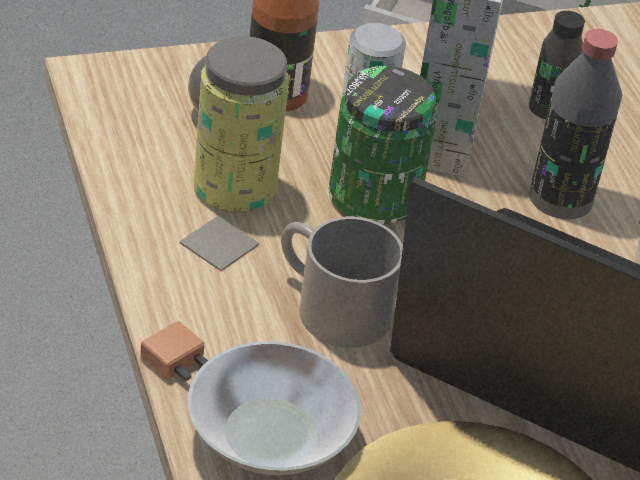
Give the depth of the spot at pixel (x=405, y=188) relative to the camera. A rough figure will do.
Answer:
Its depth is about 1.6 meters.
i need the depth for the bowl seen at (x=274, y=407)
A rough figure will do.
Answer:
That's 1.5 meters.
From the camera, how far is the bottle seen at (x=556, y=58)? A rough figure will do.
Answer:
It's about 1.8 meters away.
Is the charger seen at (x=173, y=351) less than 0.7 meters from the camera?
Answer:
nope
Which is closer to the camera if you compare the spot at pixel (x=496, y=137) and the spot at pixel (x=542, y=255)?
Answer:
The spot at pixel (x=542, y=255) is closer.
The bottle seen at (x=556, y=58) is how far from the charger seen at (x=173, y=351)? A rough figure will do.
Answer:
About 0.5 meters apart.
